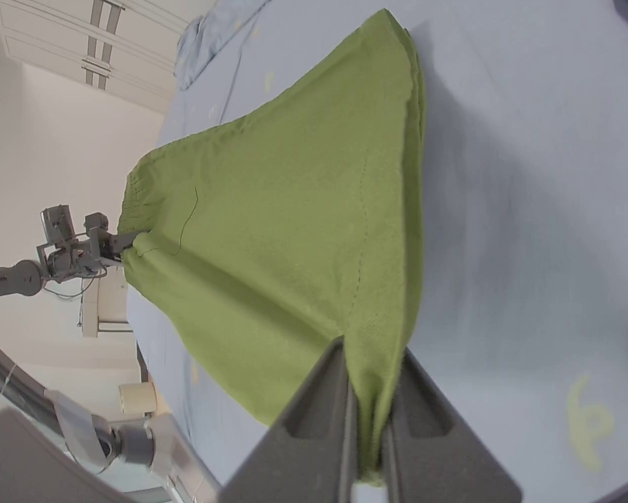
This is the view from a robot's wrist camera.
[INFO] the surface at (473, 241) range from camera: 11.5 centimetres.
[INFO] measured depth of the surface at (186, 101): 76.8 centimetres.
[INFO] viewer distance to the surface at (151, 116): 210.3 centimetres.
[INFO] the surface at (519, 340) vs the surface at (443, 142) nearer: The surface at (519, 340).
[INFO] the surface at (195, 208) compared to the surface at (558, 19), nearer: The surface at (558, 19).
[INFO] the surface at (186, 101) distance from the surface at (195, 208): 69.9 centimetres.
